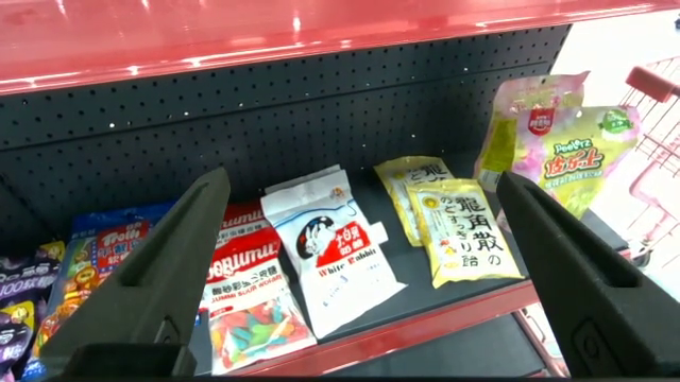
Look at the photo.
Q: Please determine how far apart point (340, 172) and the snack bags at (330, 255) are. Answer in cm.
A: 14.2 centimetres
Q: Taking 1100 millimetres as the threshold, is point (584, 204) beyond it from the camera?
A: no
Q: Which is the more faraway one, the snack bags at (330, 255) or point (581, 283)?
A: the snack bags at (330, 255)
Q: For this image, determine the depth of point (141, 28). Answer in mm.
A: 134 millimetres
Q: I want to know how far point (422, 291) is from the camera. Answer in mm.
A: 491 millimetres
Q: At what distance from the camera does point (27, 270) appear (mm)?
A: 498 millimetres
